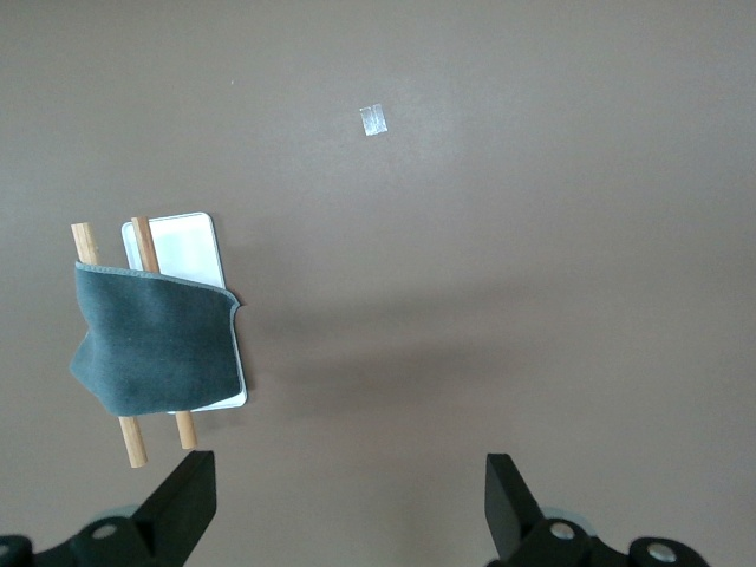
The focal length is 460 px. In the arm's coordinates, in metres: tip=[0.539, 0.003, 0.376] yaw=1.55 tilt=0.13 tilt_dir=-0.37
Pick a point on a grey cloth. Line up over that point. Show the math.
Grey cloth: pixel (156, 353)
Where the gripper would land: (386, 273)
Gap right in the picture ≈ -0.218 m
Gap up in the picture ≈ -0.052 m
Picture right, in the arm's axes = (cos(yaw), sin(yaw)) = (cos(1.55), sin(1.55)) = (0.021, 1.000)
Picture up, in the arm's axes = (-sin(yaw), cos(yaw)) = (-1.000, 0.021)
Move = gap right * picture right + gap up * picture up = -0.218 * (0.021, 1.000) + (-0.052) * (-1.000, 0.021) = (0.047, -0.219) m
Target = tip + move = (0.539, 0.003) + (0.047, -0.219) = (0.586, -0.216) m
Length of the move = sqrt(0.047^2 + (-0.219)^2) = 0.224 m
Lined up before moving (within 0.02 m)? 0.224 >= 0.02, so no
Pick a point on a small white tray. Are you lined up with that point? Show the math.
Small white tray: pixel (184, 236)
Where the gripper would land: (386, 273)
Gap right in the picture ≈ -0.233 m
Gap up in the picture ≈ 0.049 m
Picture right, in the arm's axes = (cos(yaw), sin(yaw)) = (cos(1.55), sin(1.55)) = (0.021, 1.000)
Picture up, in the arm's axes = (-sin(yaw), cos(yaw)) = (-1.000, 0.021)
Move = gap right * picture right + gap up * picture up = -0.233 * (0.021, 1.000) + 0.049 * (-1.000, 0.021) = (-0.054, -0.232) m
Target = tip + move = (0.539, 0.003) + (-0.054, -0.232) = (0.485, -0.229) m
Length of the move = sqrt((-0.054)^2 + (-0.232)^2) = 0.238 m
Lined up (within 0.02 m)? 0.238 >= 0.02, so no
